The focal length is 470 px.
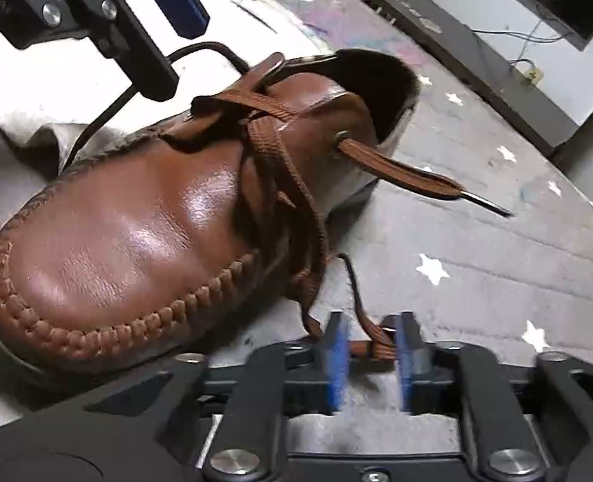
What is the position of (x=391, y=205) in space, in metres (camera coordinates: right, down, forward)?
(0.068, -0.025, 0.333)

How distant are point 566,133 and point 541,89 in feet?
1.471

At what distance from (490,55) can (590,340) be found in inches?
88.35

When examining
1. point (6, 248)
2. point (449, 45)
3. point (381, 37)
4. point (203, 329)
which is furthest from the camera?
point (449, 45)

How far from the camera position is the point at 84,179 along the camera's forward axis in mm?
184

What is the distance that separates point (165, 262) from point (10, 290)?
0.204ft

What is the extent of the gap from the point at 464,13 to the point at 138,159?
247.9 centimetres

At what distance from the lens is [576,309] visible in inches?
12.07

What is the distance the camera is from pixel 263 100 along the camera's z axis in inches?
7.89

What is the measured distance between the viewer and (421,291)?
28.0 centimetres

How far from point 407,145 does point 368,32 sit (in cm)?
28.6

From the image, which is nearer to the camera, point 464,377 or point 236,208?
point 464,377

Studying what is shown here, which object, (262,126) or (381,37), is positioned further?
(381,37)

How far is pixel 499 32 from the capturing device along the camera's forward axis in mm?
2086

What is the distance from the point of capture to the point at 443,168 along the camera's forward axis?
39.3 centimetres

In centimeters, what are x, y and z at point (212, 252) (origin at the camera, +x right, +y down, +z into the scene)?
(-3.3, 0.5, 18.6)

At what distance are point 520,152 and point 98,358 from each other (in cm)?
47.0

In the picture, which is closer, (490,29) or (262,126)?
(262,126)

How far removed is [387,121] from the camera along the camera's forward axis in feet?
0.969

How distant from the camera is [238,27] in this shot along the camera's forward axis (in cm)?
48.5

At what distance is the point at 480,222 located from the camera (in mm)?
352

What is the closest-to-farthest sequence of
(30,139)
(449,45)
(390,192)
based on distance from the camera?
(30,139) → (390,192) → (449,45)

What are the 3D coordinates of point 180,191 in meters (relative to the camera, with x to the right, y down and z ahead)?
(-0.048, -0.020, 0.189)
